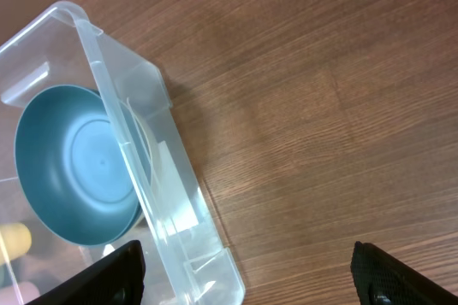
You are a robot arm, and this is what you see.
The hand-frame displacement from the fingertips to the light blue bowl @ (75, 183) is 25.9 cm to the left, 13.2 cm down and 26.7 cm forward.
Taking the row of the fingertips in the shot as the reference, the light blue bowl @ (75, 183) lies above it.
